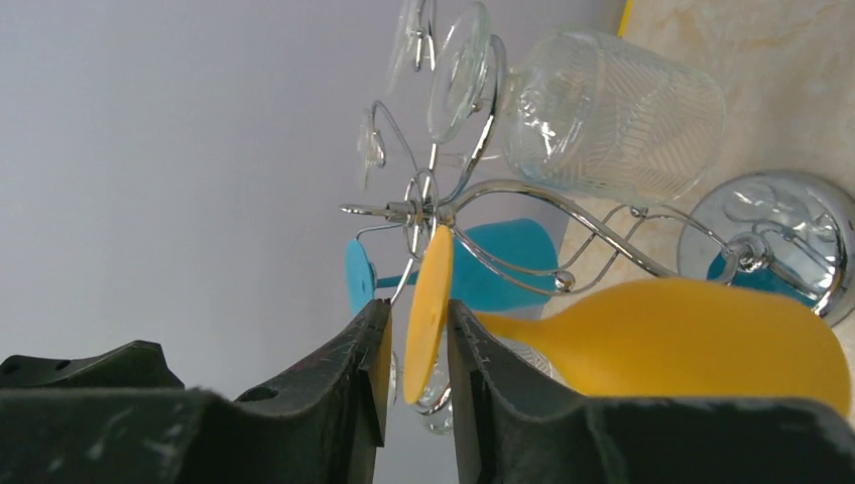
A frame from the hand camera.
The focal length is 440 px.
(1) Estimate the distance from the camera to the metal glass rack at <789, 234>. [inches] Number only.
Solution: 13.5
